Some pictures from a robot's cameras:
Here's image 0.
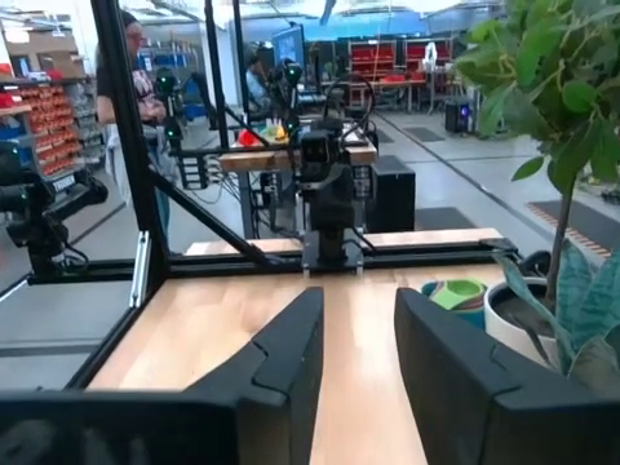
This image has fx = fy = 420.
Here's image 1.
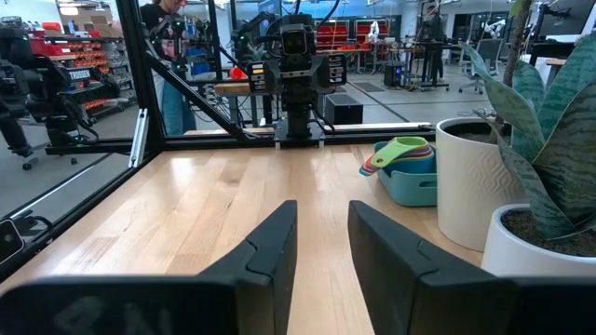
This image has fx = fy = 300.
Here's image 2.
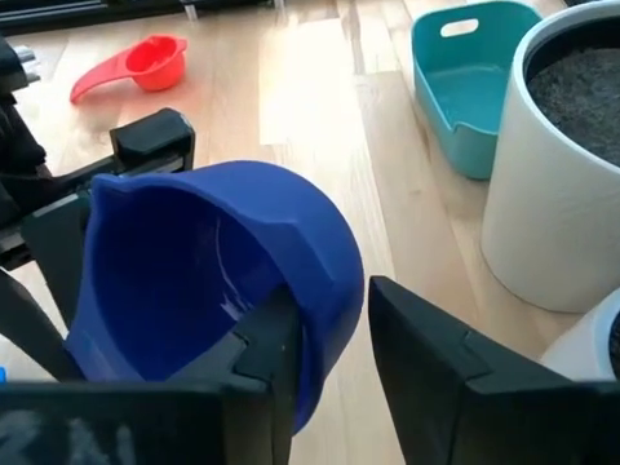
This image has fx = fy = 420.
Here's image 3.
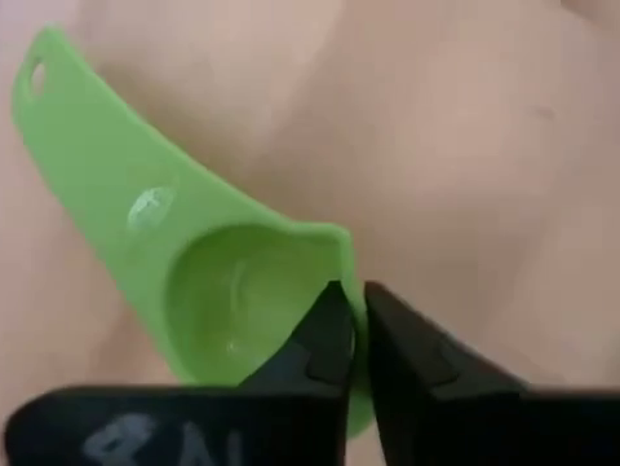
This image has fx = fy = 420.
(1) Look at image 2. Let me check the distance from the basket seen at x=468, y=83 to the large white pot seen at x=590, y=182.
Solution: 26.4 centimetres.
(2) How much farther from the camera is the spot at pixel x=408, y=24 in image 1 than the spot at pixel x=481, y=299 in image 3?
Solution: 425.4 centimetres.
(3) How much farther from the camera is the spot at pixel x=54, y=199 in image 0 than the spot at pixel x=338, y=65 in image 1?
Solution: 28.0 centimetres.
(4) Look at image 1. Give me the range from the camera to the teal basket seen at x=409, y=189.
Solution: 45.2 centimetres.
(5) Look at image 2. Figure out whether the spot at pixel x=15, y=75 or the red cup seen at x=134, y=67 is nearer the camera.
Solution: The spot at pixel x=15, y=75.
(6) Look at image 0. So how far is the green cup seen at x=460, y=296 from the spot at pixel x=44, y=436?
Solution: 59.2 centimetres.
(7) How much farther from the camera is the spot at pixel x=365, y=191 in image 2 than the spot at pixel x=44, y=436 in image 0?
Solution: 30.6 centimetres.
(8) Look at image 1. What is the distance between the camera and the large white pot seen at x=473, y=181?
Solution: 33.7 centimetres.
